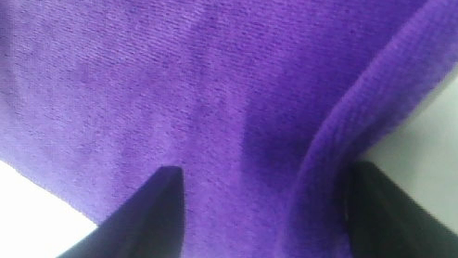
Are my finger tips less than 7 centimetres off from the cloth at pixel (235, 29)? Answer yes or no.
yes
